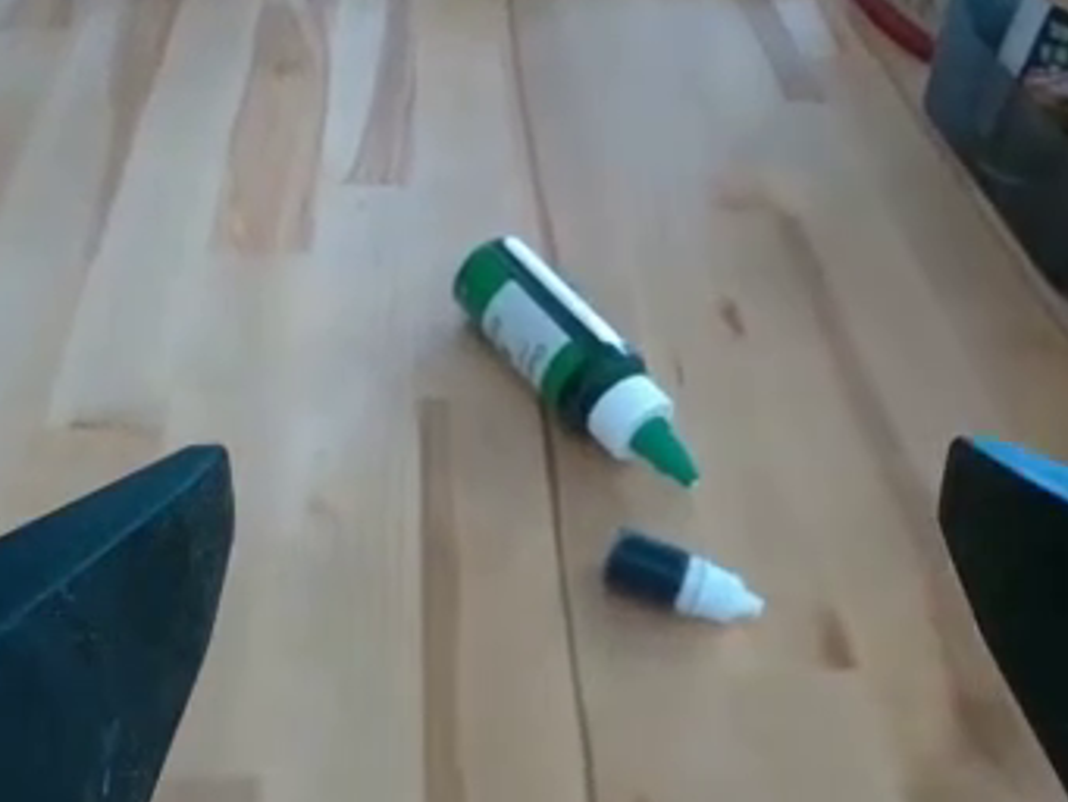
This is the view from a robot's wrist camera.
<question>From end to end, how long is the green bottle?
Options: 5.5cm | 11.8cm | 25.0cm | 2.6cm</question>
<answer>11.8cm</answer>
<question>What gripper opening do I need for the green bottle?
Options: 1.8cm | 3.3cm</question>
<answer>3.3cm</answer>
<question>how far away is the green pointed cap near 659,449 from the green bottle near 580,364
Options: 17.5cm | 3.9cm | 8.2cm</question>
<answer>3.9cm</answer>
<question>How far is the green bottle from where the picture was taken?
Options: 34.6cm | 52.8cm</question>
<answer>34.6cm</answer>
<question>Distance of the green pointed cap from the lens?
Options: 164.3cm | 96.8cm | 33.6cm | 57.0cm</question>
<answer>33.6cm</answer>
